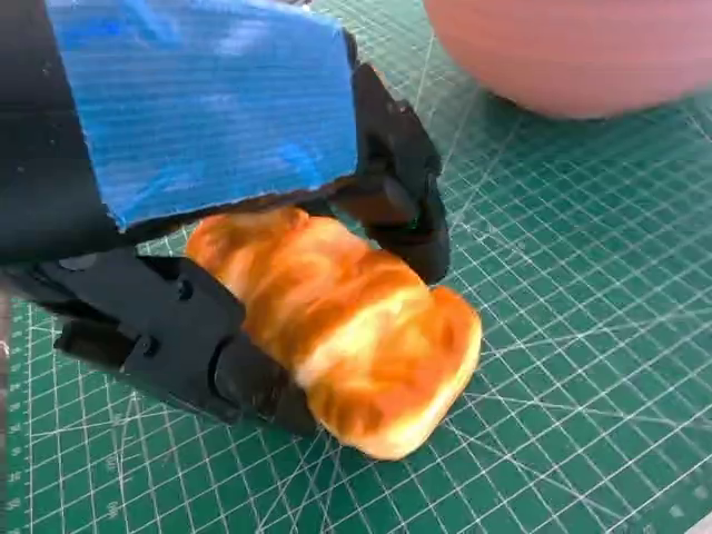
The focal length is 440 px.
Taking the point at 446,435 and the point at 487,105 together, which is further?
the point at 487,105

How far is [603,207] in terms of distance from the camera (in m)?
0.193

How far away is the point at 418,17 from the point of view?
34.3cm

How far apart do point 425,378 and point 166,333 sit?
69 mm

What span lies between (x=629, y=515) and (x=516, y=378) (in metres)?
0.048

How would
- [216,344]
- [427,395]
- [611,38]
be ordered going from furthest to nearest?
[611,38] → [427,395] → [216,344]

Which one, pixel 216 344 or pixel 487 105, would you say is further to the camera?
pixel 487 105

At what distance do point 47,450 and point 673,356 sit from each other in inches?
8.85

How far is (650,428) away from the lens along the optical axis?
13.4 cm

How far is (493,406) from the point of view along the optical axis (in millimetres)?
145

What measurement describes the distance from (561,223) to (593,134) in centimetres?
6.9

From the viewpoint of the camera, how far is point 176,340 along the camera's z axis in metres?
0.079

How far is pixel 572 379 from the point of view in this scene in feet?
0.483

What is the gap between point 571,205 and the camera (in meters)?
0.196

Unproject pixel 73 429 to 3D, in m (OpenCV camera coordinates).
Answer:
(-0.105, 0.060, 0.162)

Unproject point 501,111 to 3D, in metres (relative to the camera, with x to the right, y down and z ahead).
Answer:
(0.084, -0.091, 0.249)

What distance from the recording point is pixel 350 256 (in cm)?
12.6

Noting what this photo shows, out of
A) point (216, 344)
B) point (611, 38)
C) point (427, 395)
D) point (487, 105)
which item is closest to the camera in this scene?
point (216, 344)

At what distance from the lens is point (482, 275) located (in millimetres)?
179

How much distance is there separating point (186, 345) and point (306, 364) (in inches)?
1.58

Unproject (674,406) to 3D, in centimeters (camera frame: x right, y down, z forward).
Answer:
(10.2, 4.3, 13.7)

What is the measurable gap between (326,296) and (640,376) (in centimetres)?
11.0

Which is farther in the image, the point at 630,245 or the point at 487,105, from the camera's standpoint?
the point at 487,105
